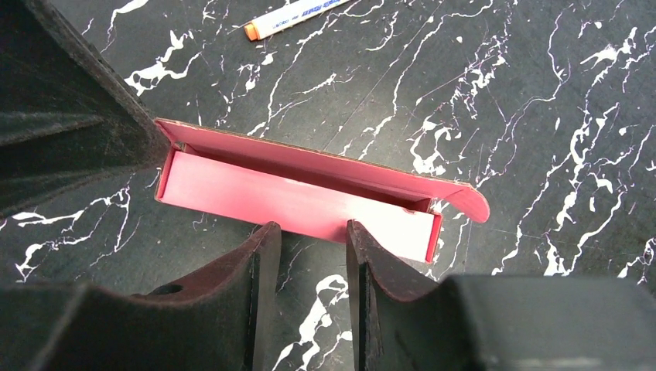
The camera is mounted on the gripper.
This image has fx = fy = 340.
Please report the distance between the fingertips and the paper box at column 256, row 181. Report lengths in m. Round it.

0.03 m

